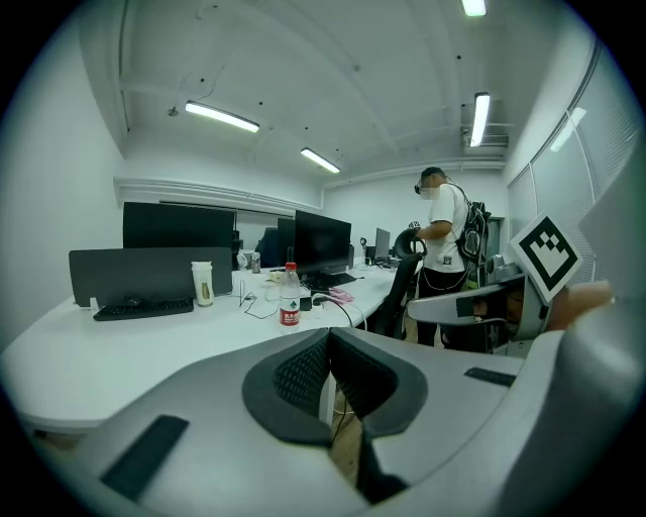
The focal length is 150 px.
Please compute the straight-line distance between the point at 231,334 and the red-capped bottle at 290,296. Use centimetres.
approximately 23.4 centimetres
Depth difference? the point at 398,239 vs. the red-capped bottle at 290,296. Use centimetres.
approximately 36.8 centimetres
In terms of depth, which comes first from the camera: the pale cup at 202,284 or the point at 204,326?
the point at 204,326
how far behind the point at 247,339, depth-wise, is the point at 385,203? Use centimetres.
approximately 312.1 centimetres
